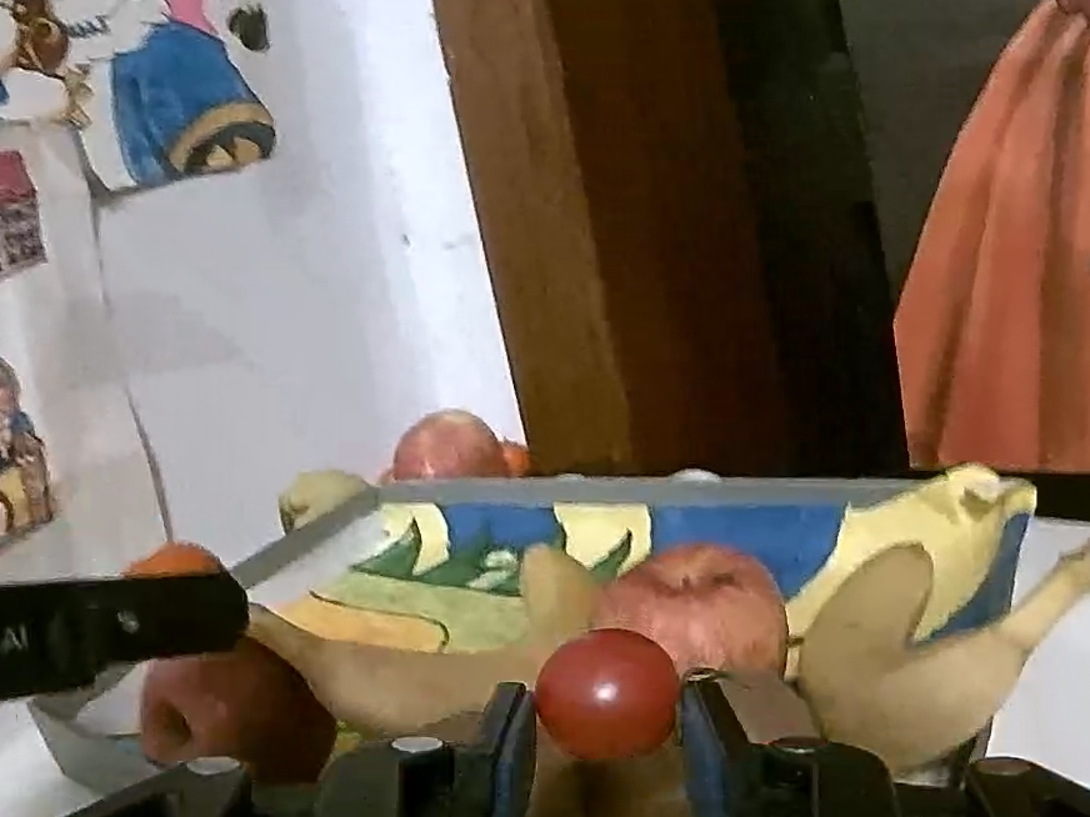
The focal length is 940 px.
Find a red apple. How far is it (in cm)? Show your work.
Position in the image: (705, 607)
Edges: (594, 602), (785, 613)
Apparent span = √((785 − 594)² + (613 − 602)²) = 191 px
True span ≈ 6.2 cm
Distance from the camera = focal length × true span ÷ apparent span = 940 × 6.2 ÷ 191 = 30.5 cm
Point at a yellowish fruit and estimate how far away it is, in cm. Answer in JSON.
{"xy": [323, 495], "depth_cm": 51.6}
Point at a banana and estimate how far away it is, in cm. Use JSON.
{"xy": [910, 672], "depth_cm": 21.9}
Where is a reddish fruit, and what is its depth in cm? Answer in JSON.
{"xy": [235, 707], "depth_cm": 27.1}
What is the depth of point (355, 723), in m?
0.267
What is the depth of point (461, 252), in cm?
58.1
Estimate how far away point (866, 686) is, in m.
0.231
